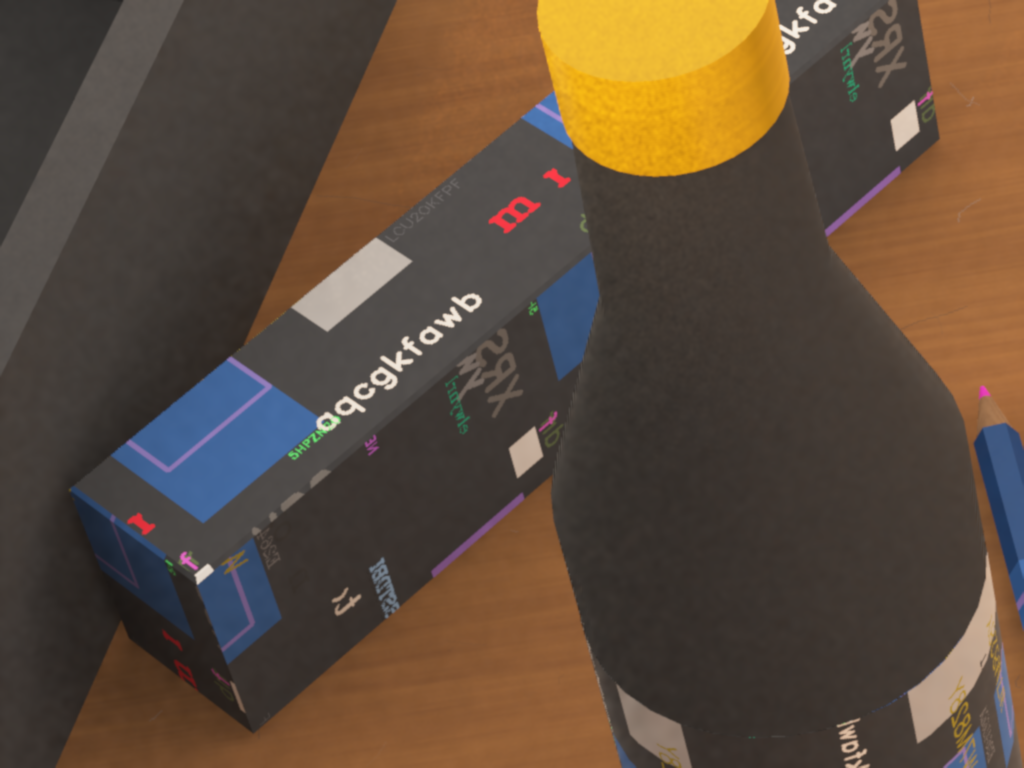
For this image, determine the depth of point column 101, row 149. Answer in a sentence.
The range from the camera to point column 101, row 149 is 787 mm.
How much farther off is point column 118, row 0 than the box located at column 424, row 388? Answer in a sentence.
Compared with the box located at column 424, row 388, point column 118, row 0 is farther from the lens by 146 mm.
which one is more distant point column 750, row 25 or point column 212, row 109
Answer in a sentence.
Ranking point column 750, row 25 and point column 212, row 109 by depth, the farther comes out as point column 212, row 109.
